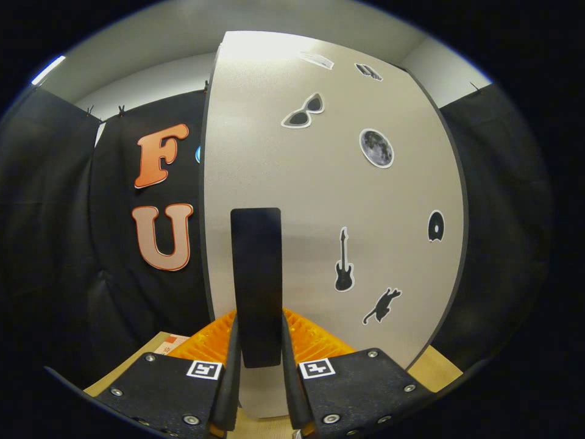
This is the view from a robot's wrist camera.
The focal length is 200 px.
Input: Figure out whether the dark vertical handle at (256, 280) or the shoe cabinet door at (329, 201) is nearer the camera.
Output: The closer one is the dark vertical handle.
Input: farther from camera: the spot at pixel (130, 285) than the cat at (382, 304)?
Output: yes
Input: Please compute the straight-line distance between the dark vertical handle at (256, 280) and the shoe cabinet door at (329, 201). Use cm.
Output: About 10.5 cm, straight-line.
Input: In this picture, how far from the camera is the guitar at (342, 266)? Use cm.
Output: Its depth is about 18.5 cm.
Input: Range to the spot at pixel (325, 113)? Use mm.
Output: Maybe 184 mm.
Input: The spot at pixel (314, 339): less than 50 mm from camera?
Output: no
